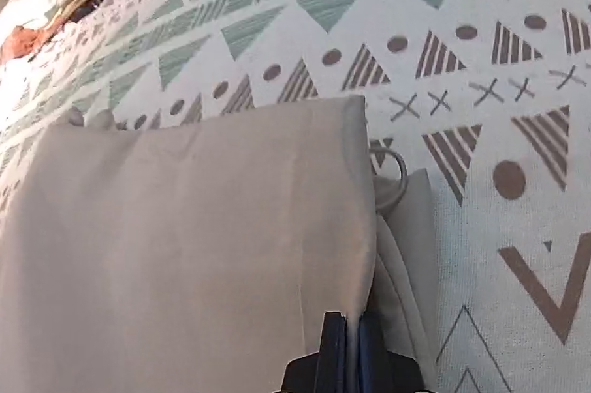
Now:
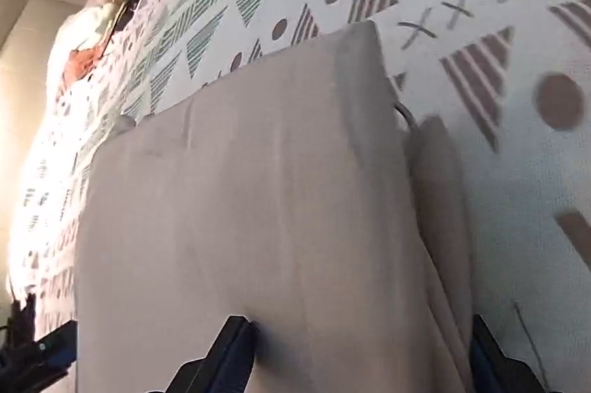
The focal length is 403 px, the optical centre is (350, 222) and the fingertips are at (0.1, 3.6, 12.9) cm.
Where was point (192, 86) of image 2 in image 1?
[164, 99]
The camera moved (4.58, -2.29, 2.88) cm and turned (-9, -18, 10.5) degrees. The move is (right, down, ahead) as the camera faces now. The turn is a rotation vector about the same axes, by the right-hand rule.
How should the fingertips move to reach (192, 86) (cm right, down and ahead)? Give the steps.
Match in image 1: (164, 99)
Lens distortion: too large to triangulate
Depth by eye ~ 28.0 cm
Right of the camera ~ -12.1 cm
Down from the camera ~ -10.5 cm
From the fingertips = (right, down, depth) - fingertips = (-12.1, -10.5, 28.0) - (0.1, 3.6, 12.9) = (-12.2, -14.1, 15.1) cm
If I closed now, would that point be between the fingertips? no
